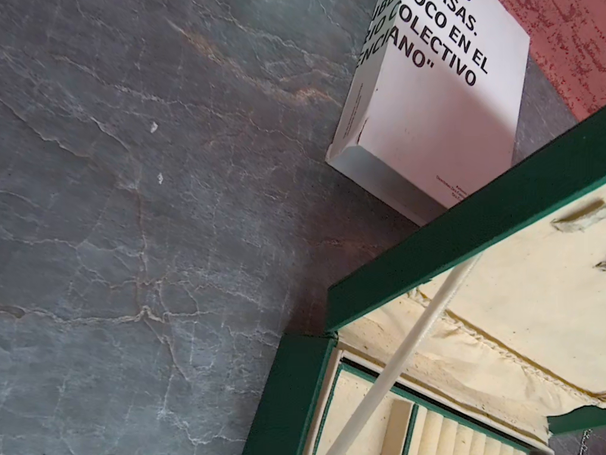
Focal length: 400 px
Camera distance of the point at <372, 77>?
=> around 11.6 inches
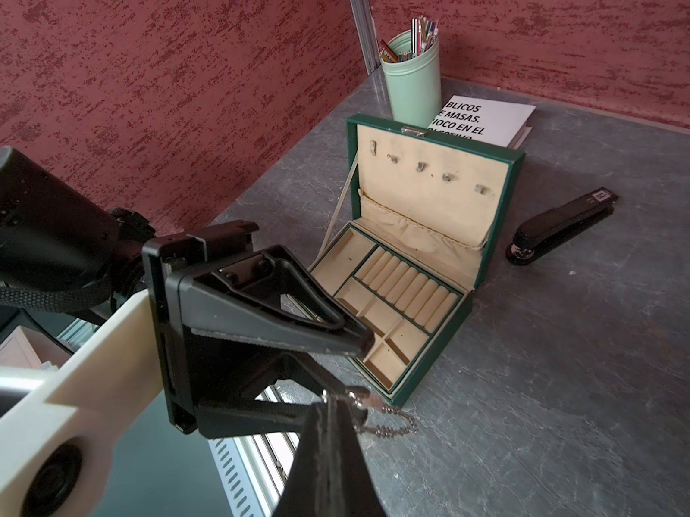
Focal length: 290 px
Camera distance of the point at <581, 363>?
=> around 14.8 inches
